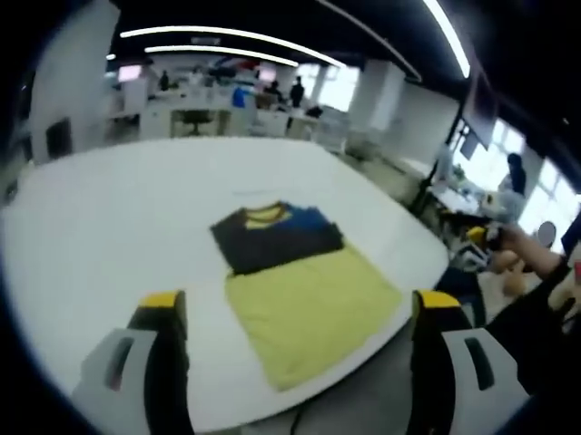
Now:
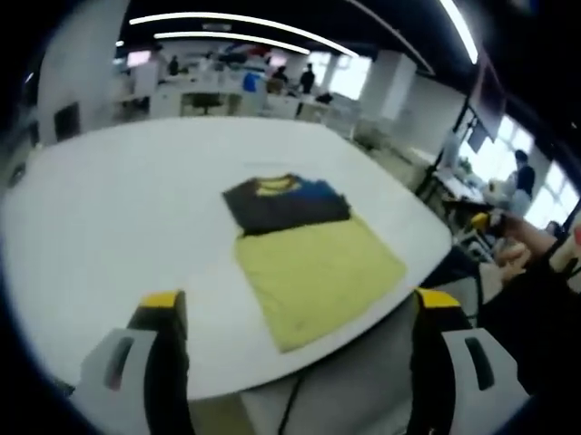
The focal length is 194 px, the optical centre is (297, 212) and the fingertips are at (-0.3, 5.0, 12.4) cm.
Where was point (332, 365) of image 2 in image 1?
[331, 399]
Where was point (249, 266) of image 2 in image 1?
[240, 308]
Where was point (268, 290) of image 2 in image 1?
[261, 332]
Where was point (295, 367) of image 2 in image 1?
[293, 403]
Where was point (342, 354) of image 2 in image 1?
[341, 387]
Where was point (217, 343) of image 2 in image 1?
[214, 382]
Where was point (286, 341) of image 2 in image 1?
[282, 380]
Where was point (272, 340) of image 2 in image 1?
[268, 380]
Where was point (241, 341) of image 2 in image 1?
[238, 381]
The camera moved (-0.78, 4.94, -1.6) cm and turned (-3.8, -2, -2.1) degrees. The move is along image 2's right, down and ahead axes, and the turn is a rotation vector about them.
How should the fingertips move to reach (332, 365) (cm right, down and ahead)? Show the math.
In image 1: (331, 399)
Lens distortion: too large to triangulate
Estimated depth ≈ 23.5 cm
Right of the camera ≈ 5.6 cm
Down from the camera ≈ 24.8 cm
From the fingertips = (right, down, depth) − fingertips = (5.6, 24.8, 23.5) − (-0.3, 5.0, 12.4) = (5.9, 19.8, 11.1) cm
Is that point where the fingertips would close? no
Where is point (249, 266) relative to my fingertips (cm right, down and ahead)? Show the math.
In image 1: (240, 308)
Lens distortion: too large to triangulate
Estimated depth ≈ 33.6 cm
Right of the camera ≈ -8.9 cm
Down from the camera ≈ 10.0 cm
From the fingertips = (right, down, depth) − fingertips = (-8.9, 10.0, 33.6) − (-0.3, 5.0, 12.4) = (-8.6, 5.0, 21.2) cm
Is that point where the fingertips would close? no
